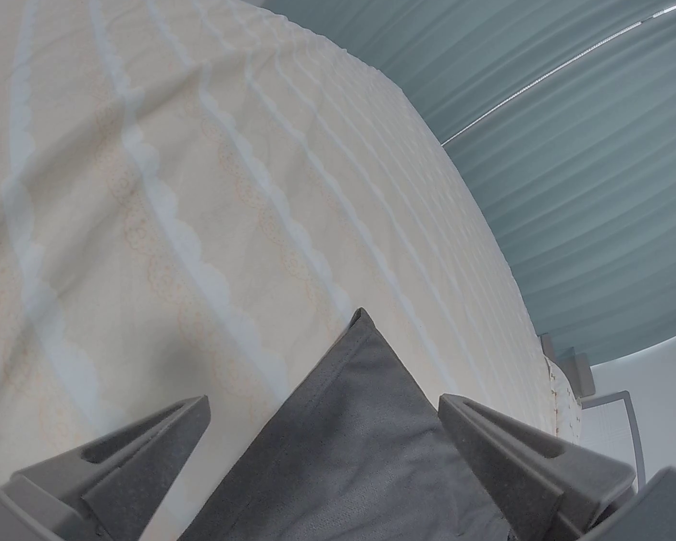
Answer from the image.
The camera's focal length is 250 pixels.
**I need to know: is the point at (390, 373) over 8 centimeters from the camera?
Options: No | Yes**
Yes

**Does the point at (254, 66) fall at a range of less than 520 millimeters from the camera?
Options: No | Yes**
Yes

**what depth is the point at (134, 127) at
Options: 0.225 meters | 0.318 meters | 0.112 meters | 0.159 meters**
0.112 meters

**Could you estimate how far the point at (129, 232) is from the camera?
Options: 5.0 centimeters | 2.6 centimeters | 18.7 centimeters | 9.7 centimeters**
9.7 centimeters

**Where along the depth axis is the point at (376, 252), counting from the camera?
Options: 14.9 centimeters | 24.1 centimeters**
24.1 centimeters

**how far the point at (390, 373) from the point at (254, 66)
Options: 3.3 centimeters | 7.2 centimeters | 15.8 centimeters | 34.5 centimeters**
34.5 centimeters

